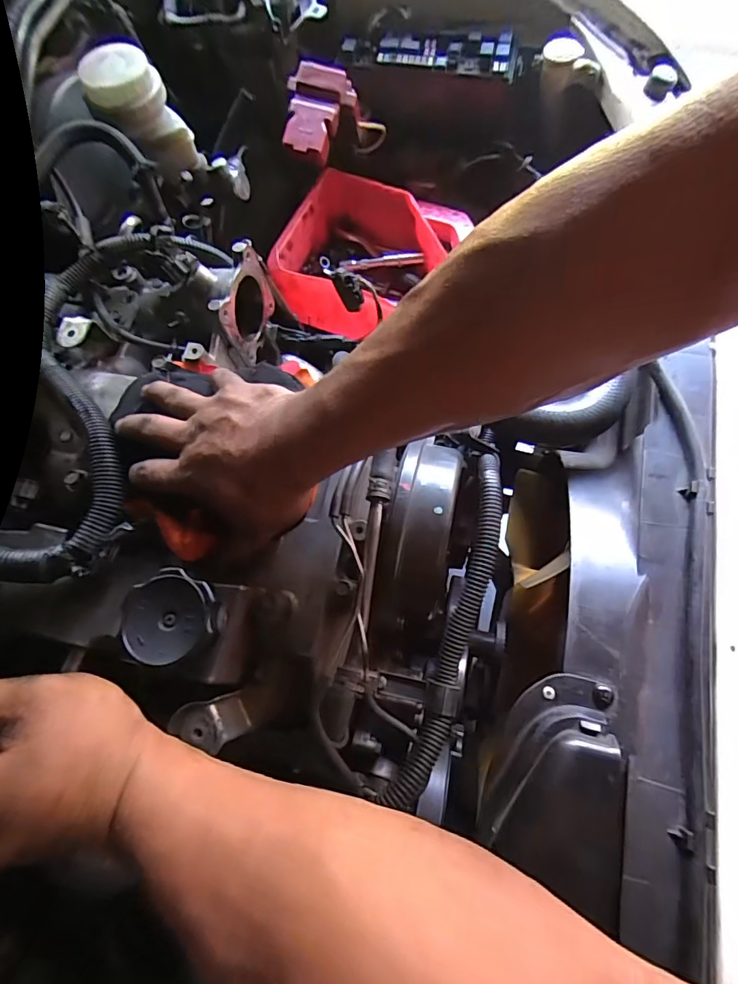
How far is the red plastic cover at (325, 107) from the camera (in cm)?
53.9
